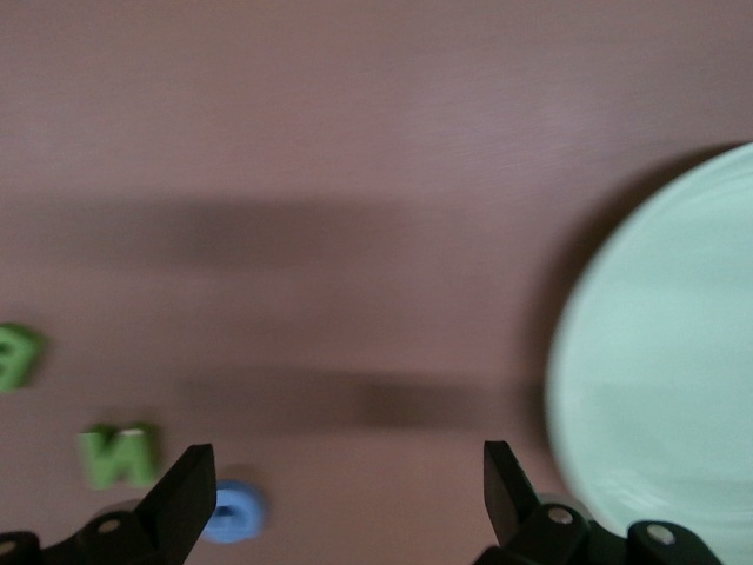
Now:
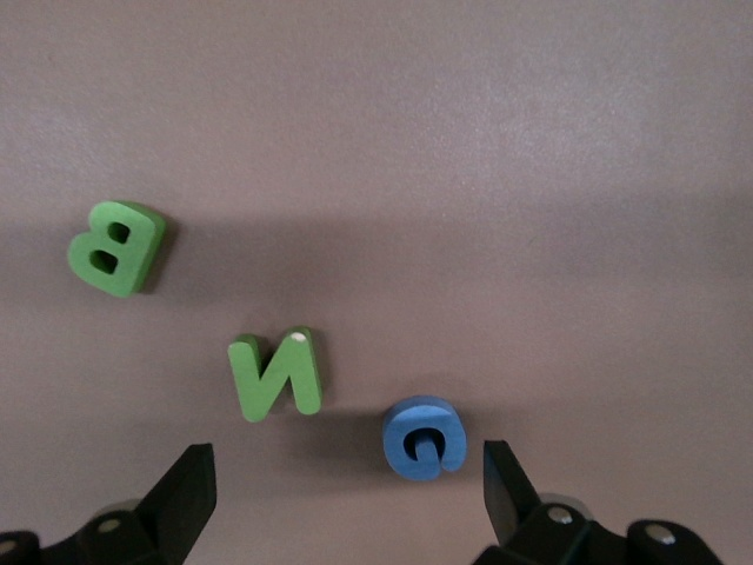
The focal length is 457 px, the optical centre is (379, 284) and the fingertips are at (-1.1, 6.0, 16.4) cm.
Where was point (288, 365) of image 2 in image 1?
[128, 451]
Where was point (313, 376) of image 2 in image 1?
[144, 461]
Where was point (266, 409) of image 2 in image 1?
[109, 481]
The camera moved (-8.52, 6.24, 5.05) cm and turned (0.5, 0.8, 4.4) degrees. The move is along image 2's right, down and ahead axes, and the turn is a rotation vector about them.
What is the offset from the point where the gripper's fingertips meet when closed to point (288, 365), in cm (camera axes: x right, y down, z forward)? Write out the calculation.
Match in image 1: (128, 451)
Lens distortion: small
Corrected for the turn = (128, 451) rotated by (-0.5, -0.8, -4.4) degrees = (133, 476)
Disparity in x = 133 - 288 = -155 px
Pixels from centre = 133 - 379 = -246 px
Depth = (focal length * move right - pixels from centre * move ahead) / disparity = (457 * (-8.52) - (-246) * 5.05) / (-155) = (-3893.64 - (-1242.3)) / (-155) = -2651.34 / (-155) = 17.1 cm
Right of the camera = (x - centre x) * depth / focal length = (288 - 379) * 17.1 / 457 = -3.4 cm
Down from the camera = (y - centre y) * depth / focal length = (365 - 284) * 17.1 / 457 = 3.0 cm
Offset = (right, down, depth) - fingertips = (-3.4, 3.0, 17.1) - (-1.1, 6.0, 16.4) = (-2.3, -3.0, 0.7) cm
Between the fingers? no
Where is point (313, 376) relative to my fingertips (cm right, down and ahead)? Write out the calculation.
Match in image 1: (144, 461)
Lens distortion: small
Corrected for the turn = (144, 461) rotated by (-0.5, -0.8, -4.4) degrees = (150, 485)
Disparity in x = 150 - 313 = -163 px
Pixels from centre = 150 - 379 = -229 px
Depth = (focal length * move right - pixels from centre * move ahead) / disparity = (457 * (-8.52) - (-229) * 5.05) / (-163) = (-3893.64 - (-1156.45)) / (-163) = -2737.19 / (-163) = 16.8 cm
Right of the camera = (x - centre x) * depth / focal length = (313 - 379) * 16.8 / 457 = -2.4 cm
Down from the camera = (y - centre y) * depth / focal length = (376 - 284) * 16.8 / 457 = 3.4 cm
Offset = (right, down, depth) - fingertips = (-2.4, 3.4, 16.8) - (-1.1, 6.0, 16.4) = (-1.3, -2.6, 0.4) cm
Between the fingers? no
